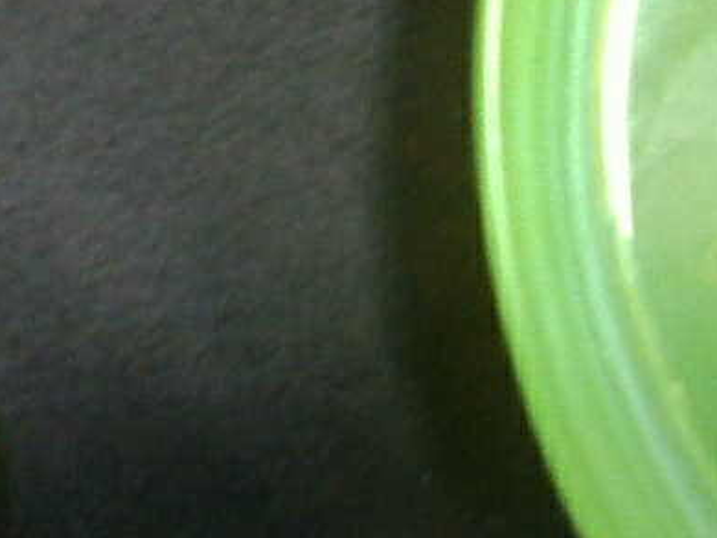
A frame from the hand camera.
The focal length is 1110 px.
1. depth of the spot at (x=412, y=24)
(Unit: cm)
12 cm.
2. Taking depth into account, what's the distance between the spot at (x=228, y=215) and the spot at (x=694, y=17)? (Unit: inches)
2 in.
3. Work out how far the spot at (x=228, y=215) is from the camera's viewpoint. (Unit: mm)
123 mm.
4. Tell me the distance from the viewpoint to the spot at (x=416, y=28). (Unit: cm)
12 cm.
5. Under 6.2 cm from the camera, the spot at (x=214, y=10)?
No.
